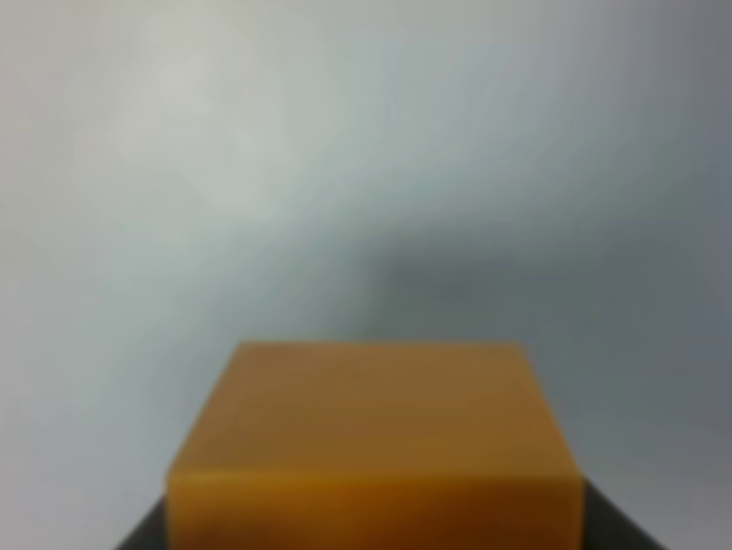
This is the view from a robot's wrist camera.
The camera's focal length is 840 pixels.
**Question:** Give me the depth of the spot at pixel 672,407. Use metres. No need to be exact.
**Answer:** 0.16

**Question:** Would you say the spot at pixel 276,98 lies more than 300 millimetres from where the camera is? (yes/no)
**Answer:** No.

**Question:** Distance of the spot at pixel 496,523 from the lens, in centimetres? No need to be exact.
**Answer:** 9

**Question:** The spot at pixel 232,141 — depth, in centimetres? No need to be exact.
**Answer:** 15

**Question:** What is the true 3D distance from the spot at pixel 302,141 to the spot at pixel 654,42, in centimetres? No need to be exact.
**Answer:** 6

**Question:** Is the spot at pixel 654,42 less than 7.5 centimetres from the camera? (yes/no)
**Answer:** No.

